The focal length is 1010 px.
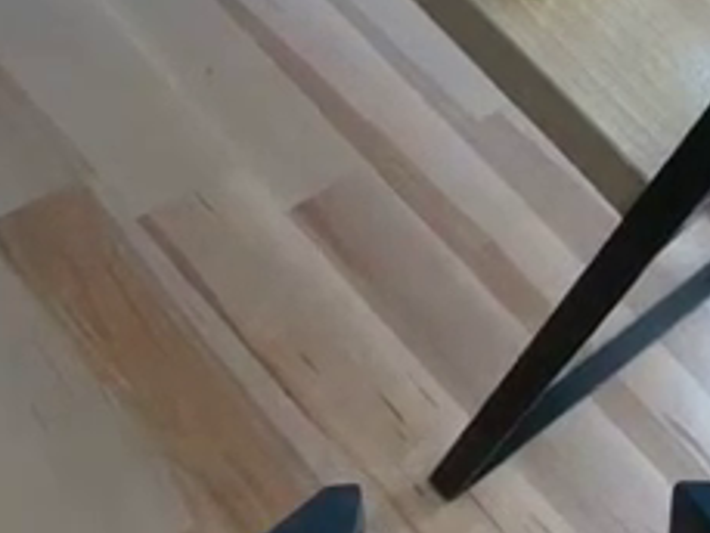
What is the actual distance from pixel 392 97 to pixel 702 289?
14.7 cm

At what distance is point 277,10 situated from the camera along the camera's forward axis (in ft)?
1.376

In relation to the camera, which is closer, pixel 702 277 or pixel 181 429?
pixel 181 429

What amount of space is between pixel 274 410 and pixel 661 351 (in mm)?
153

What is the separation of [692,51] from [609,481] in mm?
159

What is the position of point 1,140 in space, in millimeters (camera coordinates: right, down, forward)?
(-116, -41, 346)

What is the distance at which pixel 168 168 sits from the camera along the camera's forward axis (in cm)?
35.8

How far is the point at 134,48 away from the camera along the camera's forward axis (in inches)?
15.20

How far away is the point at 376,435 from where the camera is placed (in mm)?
318

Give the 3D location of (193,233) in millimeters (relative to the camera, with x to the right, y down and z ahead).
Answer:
(-53, -10, 345)

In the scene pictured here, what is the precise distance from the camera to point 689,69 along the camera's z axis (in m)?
0.227

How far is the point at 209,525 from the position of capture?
28.7 centimetres

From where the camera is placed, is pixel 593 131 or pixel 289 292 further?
pixel 289 292

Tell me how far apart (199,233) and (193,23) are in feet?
0.330

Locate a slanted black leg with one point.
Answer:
(671, 258)

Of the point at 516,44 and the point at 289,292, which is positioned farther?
the point at 289,292

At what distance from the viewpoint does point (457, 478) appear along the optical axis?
0.991ft

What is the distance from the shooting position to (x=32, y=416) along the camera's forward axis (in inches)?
11.51
